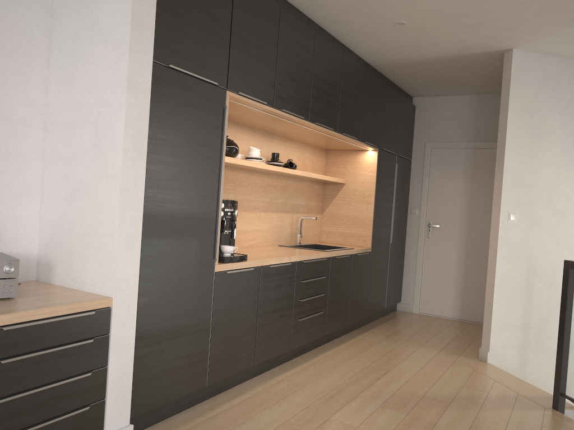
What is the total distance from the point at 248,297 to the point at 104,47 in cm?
175

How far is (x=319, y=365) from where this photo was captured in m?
3.90

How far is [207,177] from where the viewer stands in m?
2.86

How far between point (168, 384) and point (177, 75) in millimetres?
1656

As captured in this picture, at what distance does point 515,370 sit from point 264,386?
2369mm

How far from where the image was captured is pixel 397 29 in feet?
13.1

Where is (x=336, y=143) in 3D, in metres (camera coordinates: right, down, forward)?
(0.49, -0.70, 4.89)

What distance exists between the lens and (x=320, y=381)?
3551 millimetres

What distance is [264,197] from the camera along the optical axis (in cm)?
448

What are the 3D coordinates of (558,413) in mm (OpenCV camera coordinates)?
(1777, 1300, 3253)

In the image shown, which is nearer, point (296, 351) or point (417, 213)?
point (296, 351)

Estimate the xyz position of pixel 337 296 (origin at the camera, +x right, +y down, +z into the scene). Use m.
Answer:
(0.47, 0.75, 4.57)

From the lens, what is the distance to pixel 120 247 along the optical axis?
7.70 feet

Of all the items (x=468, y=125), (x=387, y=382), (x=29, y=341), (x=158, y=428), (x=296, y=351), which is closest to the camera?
(x=29, y=341)

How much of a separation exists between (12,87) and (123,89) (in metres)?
0.61

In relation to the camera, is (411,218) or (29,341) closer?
(29,341)

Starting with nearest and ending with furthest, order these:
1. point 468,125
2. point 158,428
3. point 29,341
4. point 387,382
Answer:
point 29,341, point 158,428, point 387,382, point 468,125

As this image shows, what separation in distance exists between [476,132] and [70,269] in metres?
4.91

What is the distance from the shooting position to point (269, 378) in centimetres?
353

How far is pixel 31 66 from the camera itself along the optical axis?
253cm

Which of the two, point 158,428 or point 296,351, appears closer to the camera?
point 158,428

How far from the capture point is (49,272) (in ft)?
8.45

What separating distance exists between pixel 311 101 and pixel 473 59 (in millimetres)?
1779
